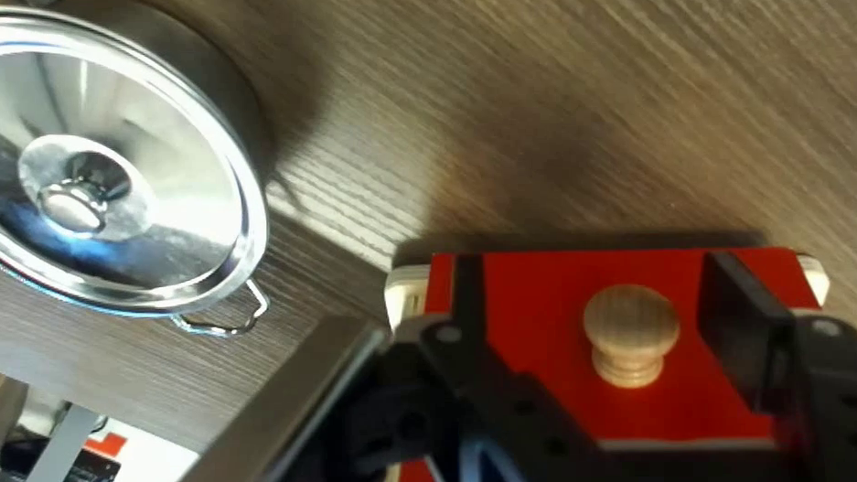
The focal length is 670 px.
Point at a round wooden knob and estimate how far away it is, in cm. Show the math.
Location: (630, 325)
Edge pixels: (631, 284), (631, 389)
Size in pixels = 389 - 284 = 105 px
Real size ≈ 2.8 cm
Depth = focal length * real size / size in pixels = 670 * 2.8 / 105 = 17.9 cm
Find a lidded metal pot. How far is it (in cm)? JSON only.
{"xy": [85, 166], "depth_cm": 18.3}
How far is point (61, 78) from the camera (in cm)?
16.7
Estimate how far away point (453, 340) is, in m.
0.122
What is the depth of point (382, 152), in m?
0.212
